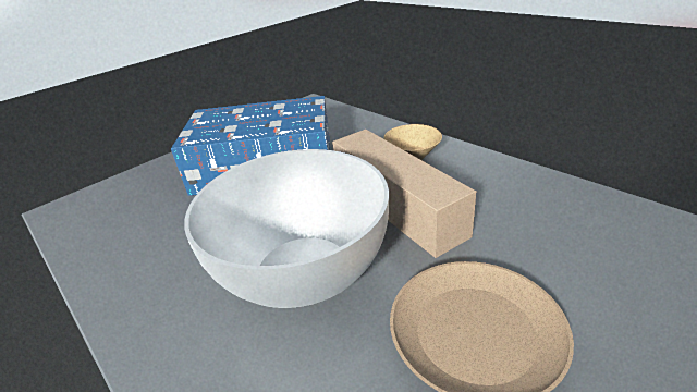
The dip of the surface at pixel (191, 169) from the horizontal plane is 90 deg.
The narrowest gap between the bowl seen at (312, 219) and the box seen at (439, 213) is 29 mm.
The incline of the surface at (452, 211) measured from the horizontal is 90 deg.
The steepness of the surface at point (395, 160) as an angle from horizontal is 0 deg.
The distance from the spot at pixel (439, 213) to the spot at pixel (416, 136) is 255 mm.
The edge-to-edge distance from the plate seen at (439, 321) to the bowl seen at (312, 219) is 38 mm.
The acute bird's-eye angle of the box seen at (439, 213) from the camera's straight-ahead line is 29 deg.
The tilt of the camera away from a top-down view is 56 deg.
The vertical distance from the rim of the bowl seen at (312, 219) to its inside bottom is 93 mm.
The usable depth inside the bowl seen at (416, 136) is 27 mm.
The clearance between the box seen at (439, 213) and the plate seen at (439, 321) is 25 mm.
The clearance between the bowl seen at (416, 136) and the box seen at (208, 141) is 83 mm.
